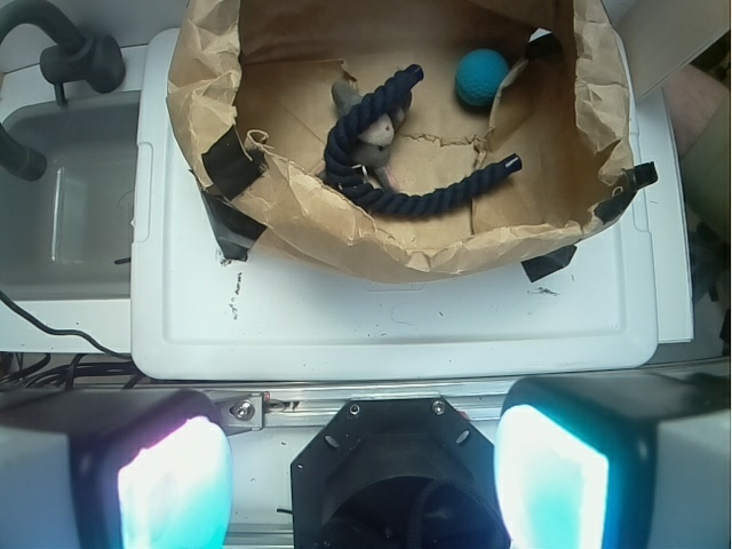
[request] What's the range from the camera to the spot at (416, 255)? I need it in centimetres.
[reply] 15.7
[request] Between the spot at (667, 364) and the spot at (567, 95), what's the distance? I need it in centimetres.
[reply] 22.6
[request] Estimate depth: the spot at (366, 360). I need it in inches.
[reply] 11.1
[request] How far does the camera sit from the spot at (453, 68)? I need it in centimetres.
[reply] 29.8
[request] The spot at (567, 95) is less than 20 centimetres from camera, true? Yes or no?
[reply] no
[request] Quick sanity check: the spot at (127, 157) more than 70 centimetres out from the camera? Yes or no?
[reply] no
